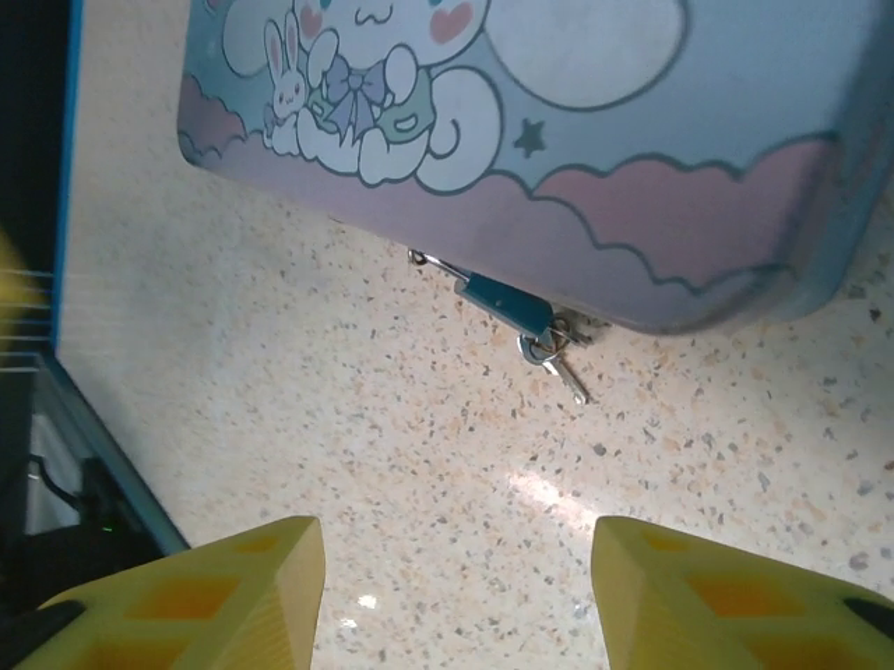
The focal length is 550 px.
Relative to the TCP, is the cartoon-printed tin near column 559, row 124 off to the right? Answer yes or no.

yes

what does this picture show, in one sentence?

a gripper's yellow fingers are over a speckled surface where a teal padlock with keys lies next to a pastel cartoon-printed case.

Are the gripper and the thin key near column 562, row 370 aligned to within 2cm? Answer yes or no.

no

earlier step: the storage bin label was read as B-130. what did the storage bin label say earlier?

it said B-130

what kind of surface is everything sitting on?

it's a pale, speckled surface that looks like terrazzo, with small brown and grey flecks.

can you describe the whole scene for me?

a pastel case with a cartoon character and a bunny printed on it sits on a pale speckled surface. a small teal padlock with keys attached is poking out from beside its lower edge. two yellow gripper fingers come in at the bottom, and there's some dark equipment with a blue edge on the left.

